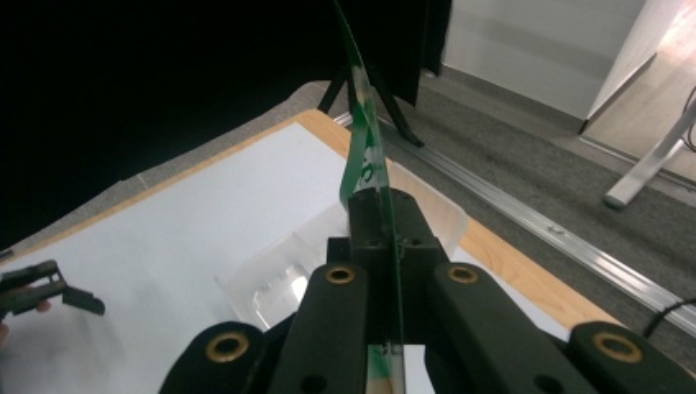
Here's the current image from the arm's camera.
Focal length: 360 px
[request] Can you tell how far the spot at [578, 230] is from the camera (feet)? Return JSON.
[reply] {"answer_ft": 3.9}
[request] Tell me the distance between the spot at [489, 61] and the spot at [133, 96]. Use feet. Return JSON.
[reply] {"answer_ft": 4.9}
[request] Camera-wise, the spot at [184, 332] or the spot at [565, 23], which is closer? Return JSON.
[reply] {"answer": "spot at [184, 332]"}
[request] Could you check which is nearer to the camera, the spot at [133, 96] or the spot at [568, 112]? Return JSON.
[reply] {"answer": "spot at [133, 96]"}
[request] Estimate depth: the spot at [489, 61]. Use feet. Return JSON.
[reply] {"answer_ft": 5.4}
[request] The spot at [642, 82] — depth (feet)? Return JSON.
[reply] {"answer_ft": 5.7}
